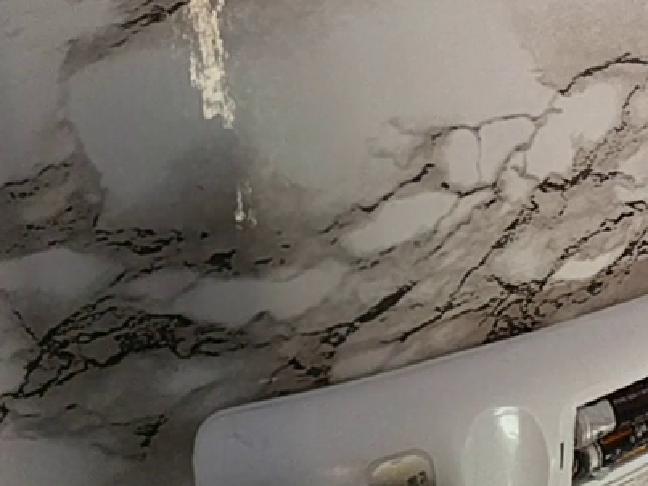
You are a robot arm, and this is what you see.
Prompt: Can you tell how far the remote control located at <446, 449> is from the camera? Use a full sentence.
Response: The depth of the remote control located at <446, 449> is 0.090 metres.

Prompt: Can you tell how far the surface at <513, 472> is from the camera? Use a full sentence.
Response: The depth of the surface at <513, 472> is 0.093 metres.

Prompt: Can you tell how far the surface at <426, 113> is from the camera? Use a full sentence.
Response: The depth of the surface at <426, 113> is 0.102 metres.

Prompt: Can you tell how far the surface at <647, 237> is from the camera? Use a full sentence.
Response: The depth of the surface at <647, 237> is 0.121 metres.

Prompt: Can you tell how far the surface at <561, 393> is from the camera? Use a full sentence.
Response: The depth of the surface at <561, 393> is 0.097 metres.

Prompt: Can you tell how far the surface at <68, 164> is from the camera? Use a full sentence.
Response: The depth of the surface at <68, 164> is 0.088 metres.

